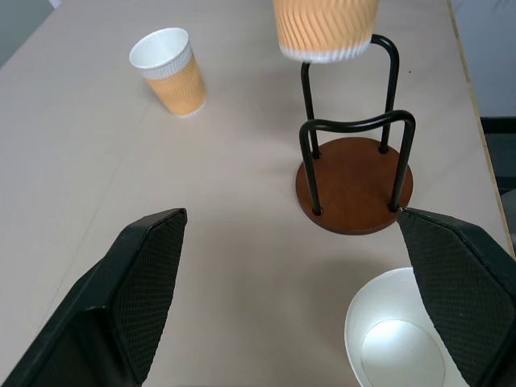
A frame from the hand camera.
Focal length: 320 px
Prompt: I'd like to know the width of the cup at pixel (178, 78).
Response: Looks like 2.4 inches.

Prompt: Please tell me the depth of the cup at pixel (178, 78) as seen from the camera.
Response: 14.1 inches or so.

